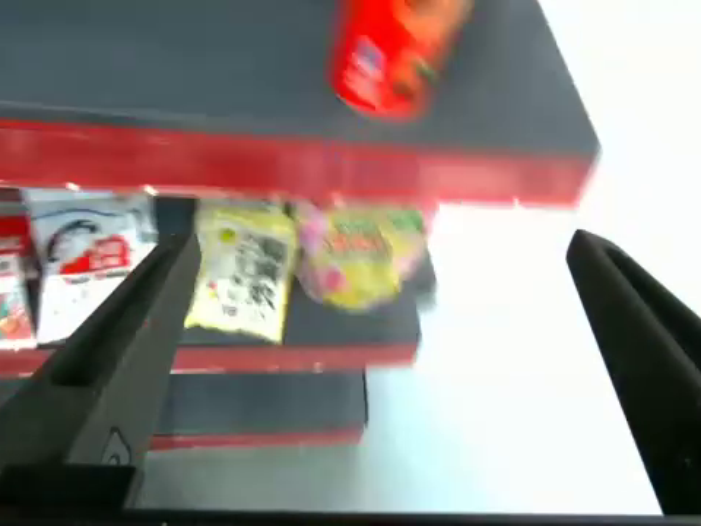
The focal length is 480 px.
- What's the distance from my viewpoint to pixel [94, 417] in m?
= 0.069
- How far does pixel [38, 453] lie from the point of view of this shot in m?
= 0.063
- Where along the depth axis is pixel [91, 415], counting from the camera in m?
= 0.069
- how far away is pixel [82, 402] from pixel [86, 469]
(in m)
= 0.012
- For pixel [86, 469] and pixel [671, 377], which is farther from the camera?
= pixel [671, 377]
